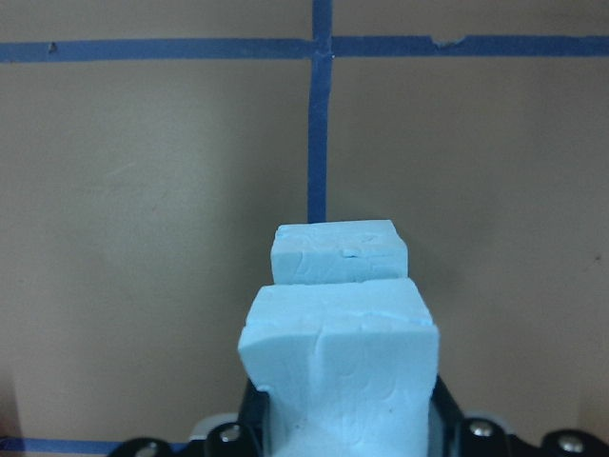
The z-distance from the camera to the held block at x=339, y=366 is 13.1cm.
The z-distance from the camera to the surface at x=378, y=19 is 21.7cm.
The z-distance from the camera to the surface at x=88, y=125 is 23.5cm.
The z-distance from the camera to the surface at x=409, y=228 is 24.0cm.
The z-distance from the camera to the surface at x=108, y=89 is 23.1cm.
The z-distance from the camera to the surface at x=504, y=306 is 24.8cm.
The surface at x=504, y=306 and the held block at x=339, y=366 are 15.5cm apart.
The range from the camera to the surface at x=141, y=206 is 24.4cm.
